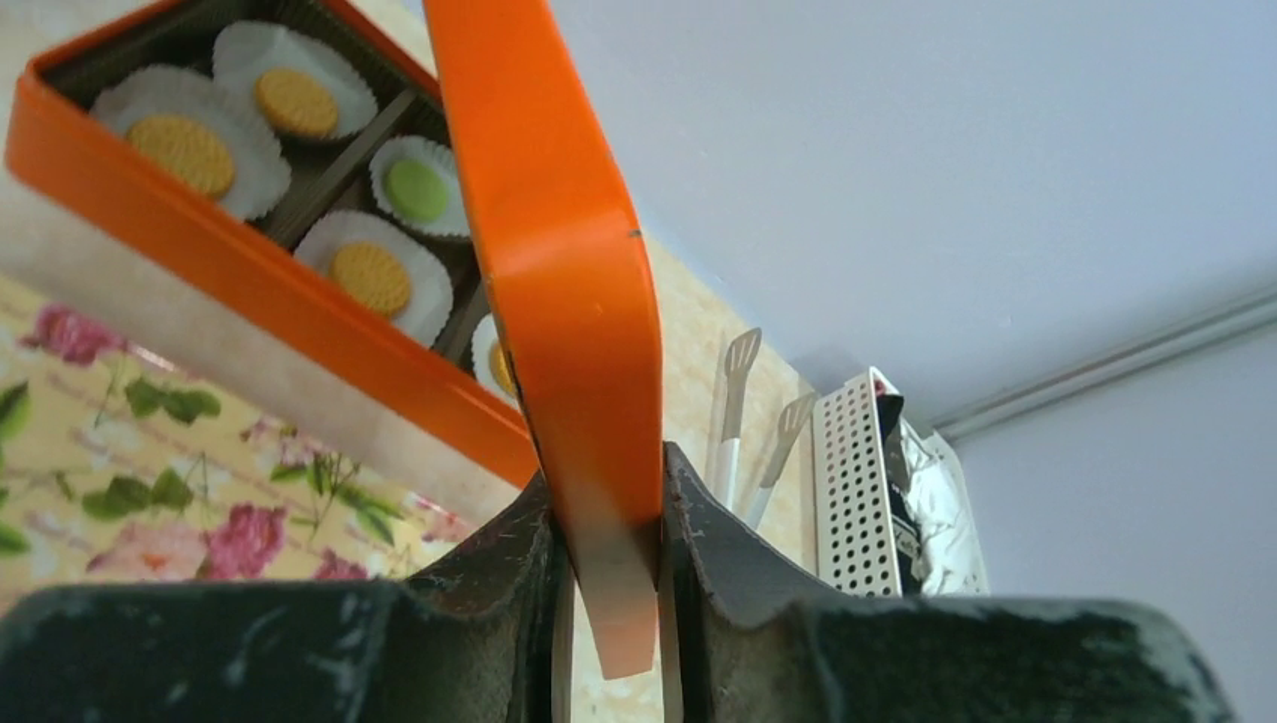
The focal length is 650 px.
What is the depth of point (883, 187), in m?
0.616
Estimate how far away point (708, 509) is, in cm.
10.2
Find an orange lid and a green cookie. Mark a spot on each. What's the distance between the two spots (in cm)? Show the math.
Orange lid: pixel (556, 232), depth ≈ 7.0 cm
Green cookie: pixel (414, 184), depth ≈ 44.4 cm
Difference across the image ≈ 18.1 cm
Depth difference = 44.4 − 7.0 = 37.4 cm
Total distance = √(difference across the image² + depth difference²) = √(18.1² + 37.4²) = 41.5 cm
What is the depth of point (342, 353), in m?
0.343
